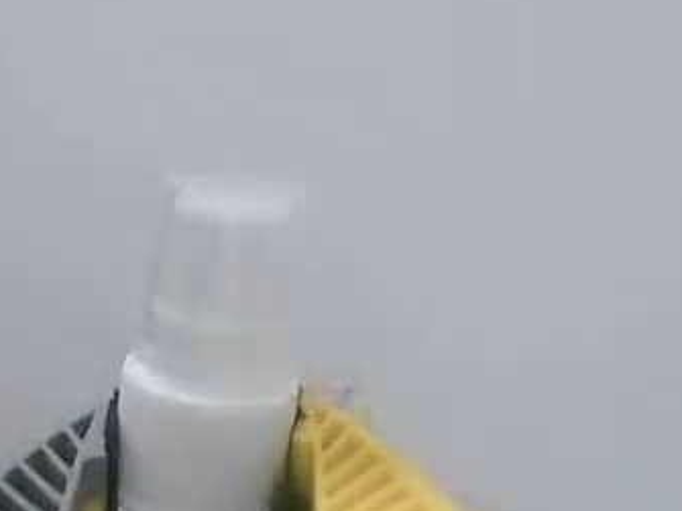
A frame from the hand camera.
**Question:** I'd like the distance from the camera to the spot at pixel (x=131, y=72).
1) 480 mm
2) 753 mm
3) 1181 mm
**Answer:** 2) 753 mm

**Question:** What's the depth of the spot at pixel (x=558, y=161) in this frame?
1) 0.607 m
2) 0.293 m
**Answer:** 1) 0.607 m

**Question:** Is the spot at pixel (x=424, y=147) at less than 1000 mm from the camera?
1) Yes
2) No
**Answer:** 1) Yes

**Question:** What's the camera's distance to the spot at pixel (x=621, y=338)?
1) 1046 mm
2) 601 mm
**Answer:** 2) 601 mm

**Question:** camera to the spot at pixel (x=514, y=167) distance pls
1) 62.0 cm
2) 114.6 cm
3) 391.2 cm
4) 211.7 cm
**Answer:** 1) 62.0 cm

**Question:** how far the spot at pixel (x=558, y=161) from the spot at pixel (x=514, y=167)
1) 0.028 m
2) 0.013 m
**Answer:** 1) 0.028 m

